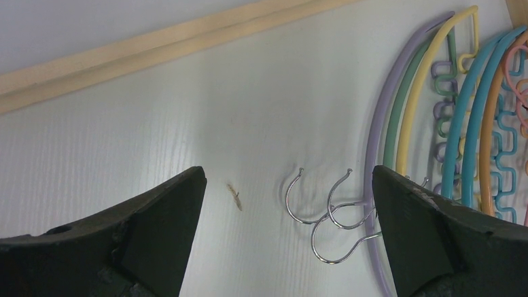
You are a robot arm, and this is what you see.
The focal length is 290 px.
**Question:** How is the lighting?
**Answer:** The scene is evenly lit with soft light, and the objects are clearly visible.

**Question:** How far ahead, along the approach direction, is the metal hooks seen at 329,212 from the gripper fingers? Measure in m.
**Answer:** 0.050 metres forward.

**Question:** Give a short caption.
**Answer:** Black gripper near colorful hangers

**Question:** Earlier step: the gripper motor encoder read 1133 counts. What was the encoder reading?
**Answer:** 1133 counts

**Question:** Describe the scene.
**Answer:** Two black gripper fingers reach over a pale surface, with curved metal hooks between them. On the right is a group of hangers in purple, green, yellow, blue, orange and other colors. A light wooden strip runs across the upper part of the view.

